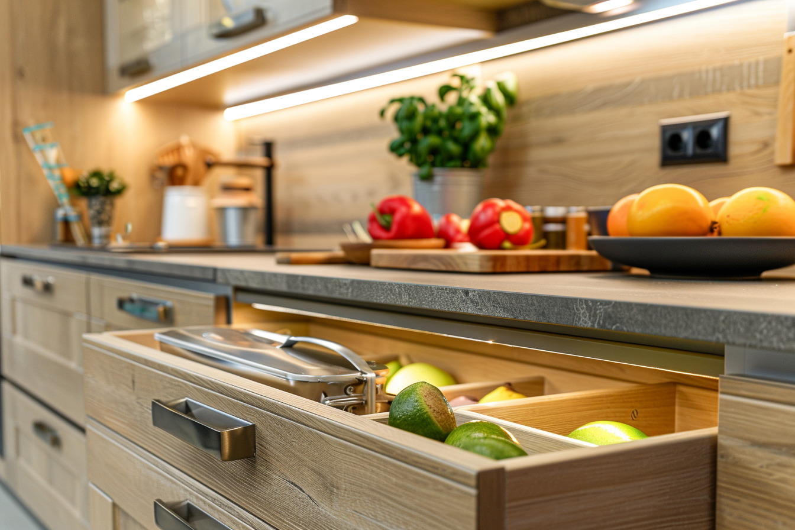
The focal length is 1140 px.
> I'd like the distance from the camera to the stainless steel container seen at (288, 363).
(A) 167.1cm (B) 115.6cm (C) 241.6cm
B
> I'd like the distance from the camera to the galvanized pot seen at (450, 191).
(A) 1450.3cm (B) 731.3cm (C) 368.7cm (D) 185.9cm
D
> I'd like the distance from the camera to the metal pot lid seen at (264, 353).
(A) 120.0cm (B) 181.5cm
A
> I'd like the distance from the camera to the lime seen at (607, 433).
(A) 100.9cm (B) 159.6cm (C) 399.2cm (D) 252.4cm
A
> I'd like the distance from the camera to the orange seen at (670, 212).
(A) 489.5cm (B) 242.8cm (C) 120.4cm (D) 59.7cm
C
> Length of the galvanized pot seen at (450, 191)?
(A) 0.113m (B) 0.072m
A
